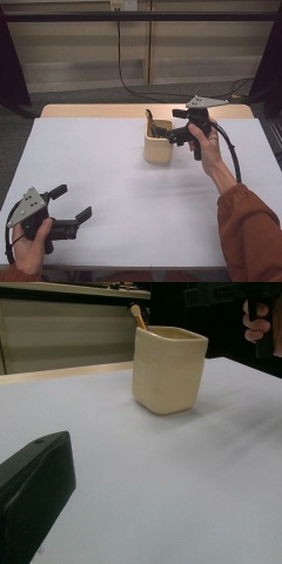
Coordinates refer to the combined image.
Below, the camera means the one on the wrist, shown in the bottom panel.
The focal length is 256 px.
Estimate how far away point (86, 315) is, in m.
1.55
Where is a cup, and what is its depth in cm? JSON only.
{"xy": [168, 370], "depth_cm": 33.1}
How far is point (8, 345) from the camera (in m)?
1.32
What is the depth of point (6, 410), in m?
0.32
